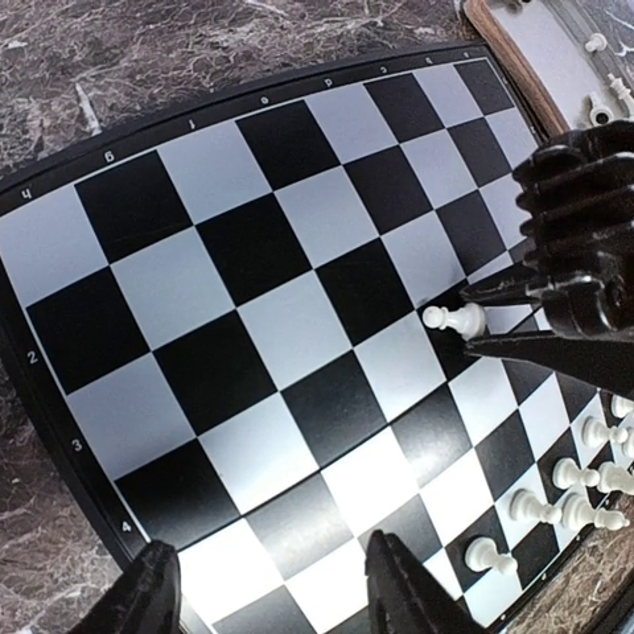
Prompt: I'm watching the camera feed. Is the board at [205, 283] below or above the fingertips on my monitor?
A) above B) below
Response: A

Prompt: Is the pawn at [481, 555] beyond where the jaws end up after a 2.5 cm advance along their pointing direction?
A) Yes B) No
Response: A

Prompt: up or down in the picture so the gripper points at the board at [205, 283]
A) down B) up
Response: B

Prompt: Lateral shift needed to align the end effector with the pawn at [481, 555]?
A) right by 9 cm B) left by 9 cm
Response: A

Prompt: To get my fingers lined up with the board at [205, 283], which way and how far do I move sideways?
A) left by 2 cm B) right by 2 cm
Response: A

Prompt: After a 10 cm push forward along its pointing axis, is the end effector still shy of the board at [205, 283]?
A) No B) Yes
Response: A

